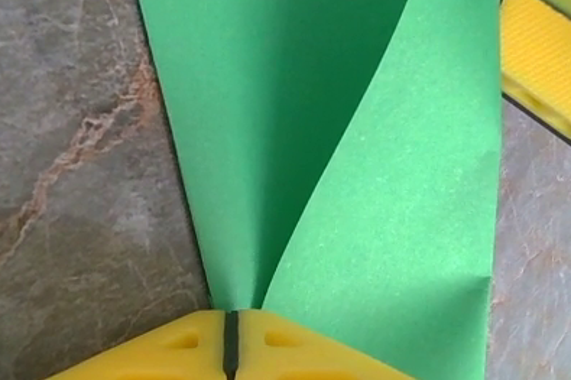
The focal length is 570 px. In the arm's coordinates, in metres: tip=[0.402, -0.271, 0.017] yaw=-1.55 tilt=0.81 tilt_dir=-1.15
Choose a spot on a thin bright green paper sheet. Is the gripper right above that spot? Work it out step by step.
Thin bright green paper sheet: pixel (324, 35)
Going straight down, the gripper lands at: (216, 333)
Error right in the image ≈ 0.014 m
Error up in the image ≈ 0.050 m
Image right, in the arm's axes = (cos(yaw), sin(yaw)) = (cos(-1.55), sin(-1.55)) = (0.021, -1.000)
Image up, in the arm's axes = (-sin(yaw), cos(yaw)) = (1.000, 0.021)
Move = error right × image right + error up × image up = 0.014 × (0.021, -1.000) + 0.050 × (1.000, 0.021) = (0.050, -0.013) m
Target = tip + move = (0.402, -0.271) + (0.050, -0.013) = (0.452, -0.284) m
Length of the move = √(0.050² + (-0.013)²) = 0.052 m
Lined up (within 0.02 m)? 0.052 ≥ 0.02, so no
